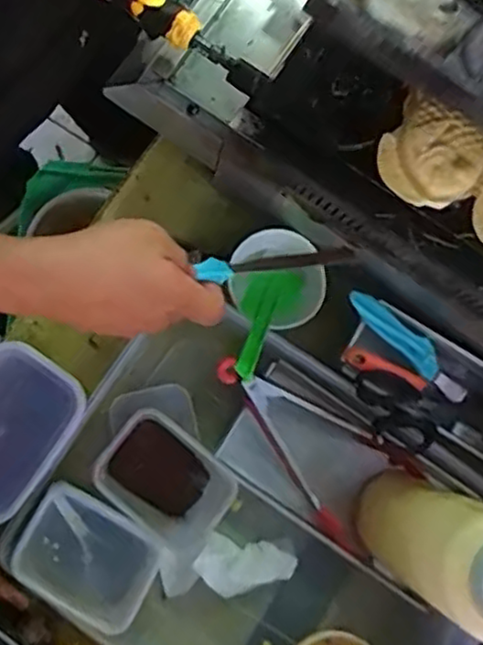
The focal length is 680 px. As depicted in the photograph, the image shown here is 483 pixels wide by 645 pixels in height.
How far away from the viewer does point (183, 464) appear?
0.657 m

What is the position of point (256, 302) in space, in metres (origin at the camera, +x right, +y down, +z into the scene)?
(0.013, -0.021, 0.634)

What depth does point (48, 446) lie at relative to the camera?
571mm

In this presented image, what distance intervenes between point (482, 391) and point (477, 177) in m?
0.268

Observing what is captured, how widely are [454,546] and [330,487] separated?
0.176 m

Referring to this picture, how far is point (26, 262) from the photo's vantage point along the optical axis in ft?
1.372

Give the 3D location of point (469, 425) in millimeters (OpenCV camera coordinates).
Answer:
(223, 96, 711)

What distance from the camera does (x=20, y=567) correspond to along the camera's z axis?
575 mm

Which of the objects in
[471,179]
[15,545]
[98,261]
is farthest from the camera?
[15,545]

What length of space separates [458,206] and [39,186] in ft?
1.779

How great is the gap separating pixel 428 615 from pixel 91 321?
16.10 inches

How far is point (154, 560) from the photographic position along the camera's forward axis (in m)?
0.609

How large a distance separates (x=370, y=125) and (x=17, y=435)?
0.375m

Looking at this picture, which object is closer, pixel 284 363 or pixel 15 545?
pixel 15 545

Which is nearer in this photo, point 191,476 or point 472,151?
point 472,151

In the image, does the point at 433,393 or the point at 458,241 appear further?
the point at 433,393

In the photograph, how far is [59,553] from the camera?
1.905ft

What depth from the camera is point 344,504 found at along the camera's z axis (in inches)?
26.69

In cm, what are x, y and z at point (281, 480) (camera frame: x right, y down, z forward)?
(3.5, 14.1, 66.6)

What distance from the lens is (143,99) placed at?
56.9cm

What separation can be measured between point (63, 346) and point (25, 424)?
0.112 metres

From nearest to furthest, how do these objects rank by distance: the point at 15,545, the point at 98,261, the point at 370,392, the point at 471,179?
the point at 98,261, the point at 471,179, the point at 15,545, the point at 370,392

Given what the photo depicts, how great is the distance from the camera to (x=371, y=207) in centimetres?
50.6
